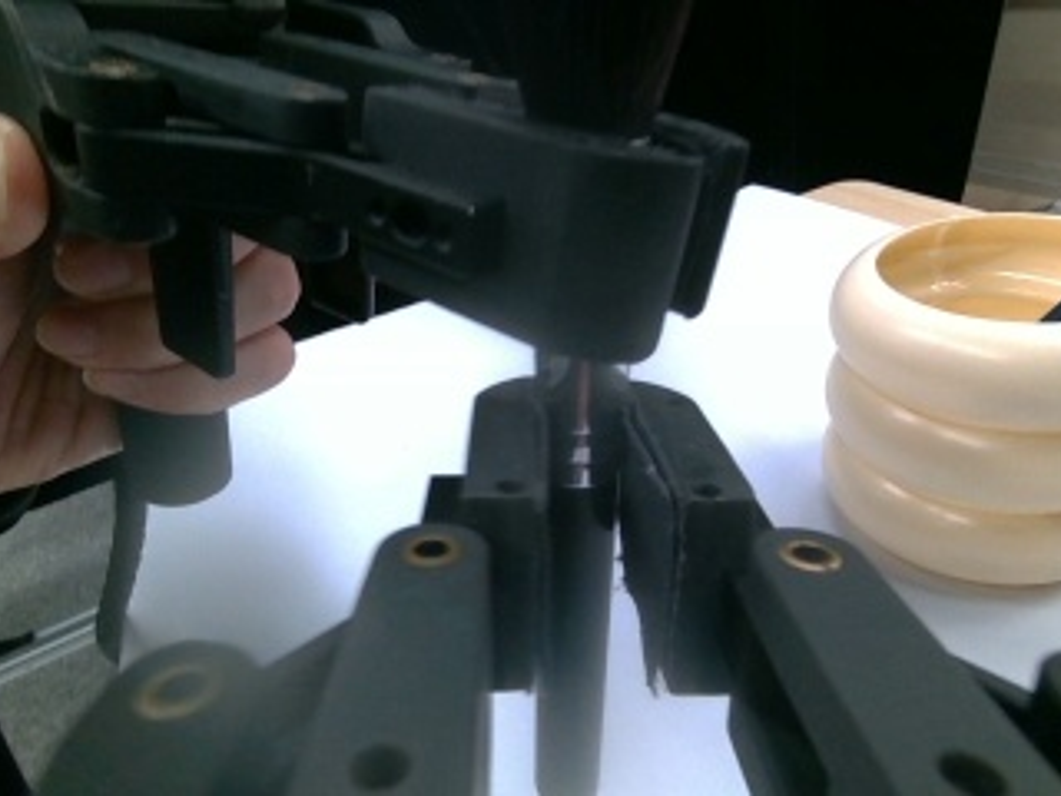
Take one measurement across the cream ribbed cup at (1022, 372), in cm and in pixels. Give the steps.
True size: about 12.5 cm
Endpoints: (1013, 583), (1029, 215)
Size in the image = sqrt((1029 - 1013)^2 + (583 - 215)^2) = 368 px
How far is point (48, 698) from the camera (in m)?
1.272
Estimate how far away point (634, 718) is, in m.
0.227
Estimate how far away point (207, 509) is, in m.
0.365
